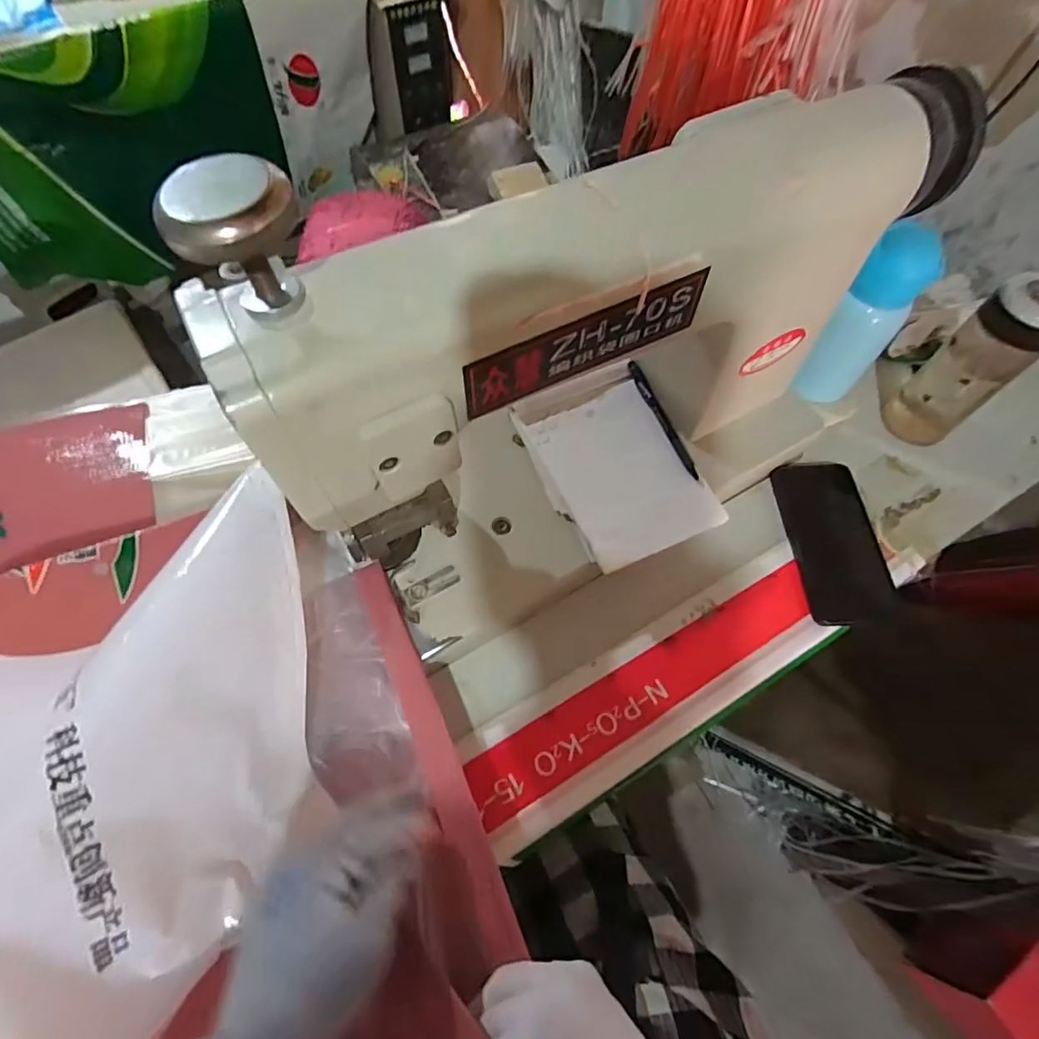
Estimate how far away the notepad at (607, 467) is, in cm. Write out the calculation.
Edges: (584, 390), (664, 550)
Real size ≈ 16.8 cm
Size in the image = √((664 - 584)² + (550 - 390)²) = 179 px
Focal length ≈ 530 px
Distance = focal length × real size / size in the image = 530 × 16.8 / 179 = 49.7 cm
